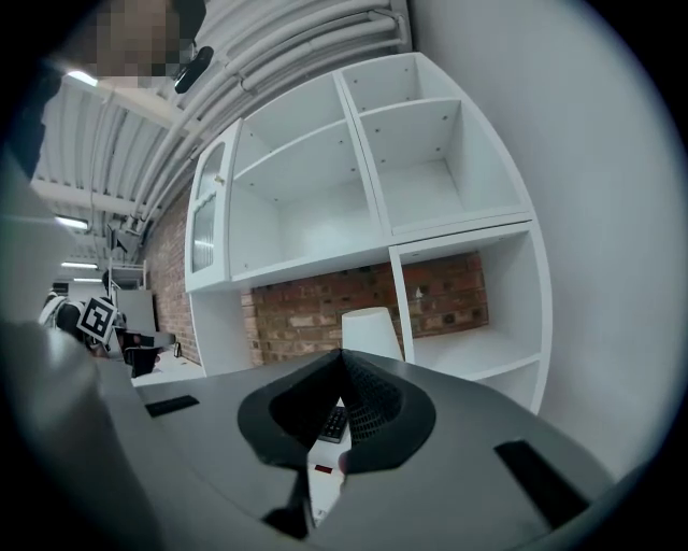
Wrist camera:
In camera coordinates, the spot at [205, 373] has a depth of eighteen inches.
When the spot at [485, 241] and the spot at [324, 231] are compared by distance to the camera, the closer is the spot at [485, 241].
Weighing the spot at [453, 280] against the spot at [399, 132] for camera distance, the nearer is the spot at [399, 132].
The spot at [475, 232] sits nine inches from the camera.
